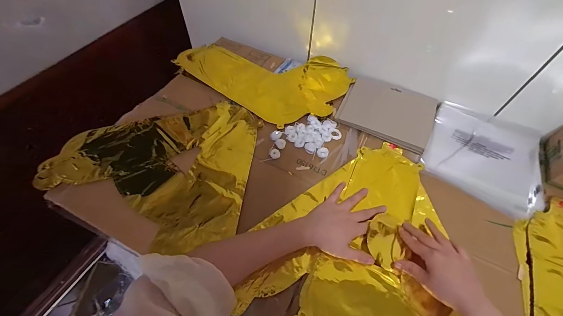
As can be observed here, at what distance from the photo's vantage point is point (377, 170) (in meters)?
0.527

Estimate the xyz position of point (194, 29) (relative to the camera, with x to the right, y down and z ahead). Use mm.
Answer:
(-280, -415, 865)

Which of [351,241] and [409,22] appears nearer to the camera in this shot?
[351,241]

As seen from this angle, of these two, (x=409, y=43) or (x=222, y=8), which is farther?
(x=222, y=8)

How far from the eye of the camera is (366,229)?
455mm

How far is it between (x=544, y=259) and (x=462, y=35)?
0.442 meters

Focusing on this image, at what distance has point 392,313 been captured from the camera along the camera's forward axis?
0.392 meters

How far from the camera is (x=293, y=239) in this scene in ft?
1.353

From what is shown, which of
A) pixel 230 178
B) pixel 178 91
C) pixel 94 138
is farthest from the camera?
pixel 178 91

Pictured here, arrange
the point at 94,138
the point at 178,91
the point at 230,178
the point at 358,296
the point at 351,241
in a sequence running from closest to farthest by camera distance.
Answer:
the point at 358,296
the point at 351,241
the point at 230,178
the point at 94,138
the point at 178,91

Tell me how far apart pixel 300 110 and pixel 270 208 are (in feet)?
0.800

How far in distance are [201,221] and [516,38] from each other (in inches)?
26.94

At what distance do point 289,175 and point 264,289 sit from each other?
0.205 m

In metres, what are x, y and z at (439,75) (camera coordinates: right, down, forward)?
(0.366, -0.192, 0.621)

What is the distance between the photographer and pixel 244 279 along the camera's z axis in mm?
410

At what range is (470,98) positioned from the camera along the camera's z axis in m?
0.618

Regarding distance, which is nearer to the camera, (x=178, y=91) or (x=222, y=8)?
(x=178, y=91)

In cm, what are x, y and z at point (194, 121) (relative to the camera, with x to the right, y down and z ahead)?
(-18.8, -8.0, 58.3)

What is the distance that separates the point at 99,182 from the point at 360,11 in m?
0.628

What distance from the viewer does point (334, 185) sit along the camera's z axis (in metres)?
0.511

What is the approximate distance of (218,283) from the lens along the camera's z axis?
356mm

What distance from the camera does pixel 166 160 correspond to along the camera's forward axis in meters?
0.530

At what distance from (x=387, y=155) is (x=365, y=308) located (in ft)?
0.942
